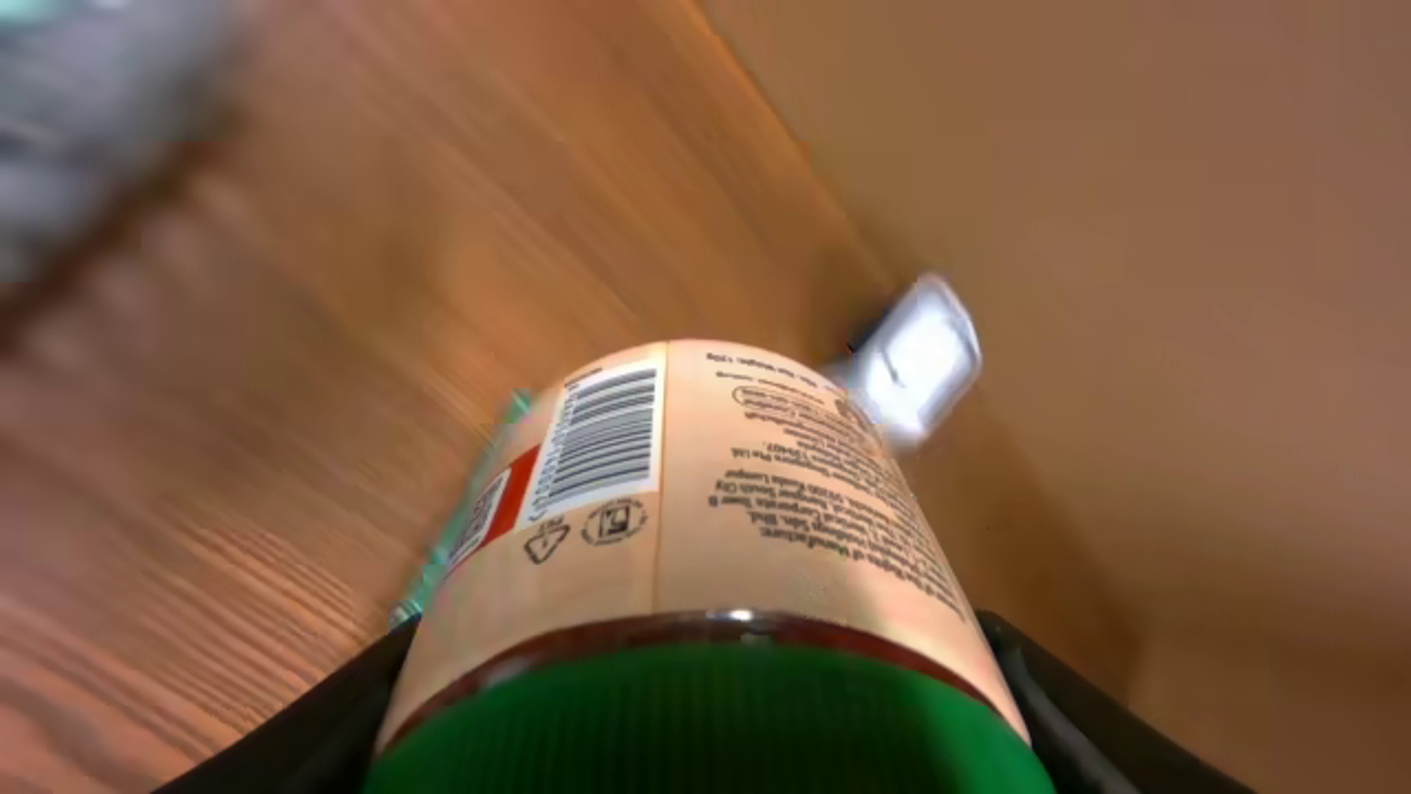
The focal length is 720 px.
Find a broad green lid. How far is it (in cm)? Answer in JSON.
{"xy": [669, 717], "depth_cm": 5.7}
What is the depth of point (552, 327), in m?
0.512
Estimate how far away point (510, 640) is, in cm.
6.5
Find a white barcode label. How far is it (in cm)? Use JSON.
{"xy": [600, 455], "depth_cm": 8.5}
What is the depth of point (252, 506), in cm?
40.6
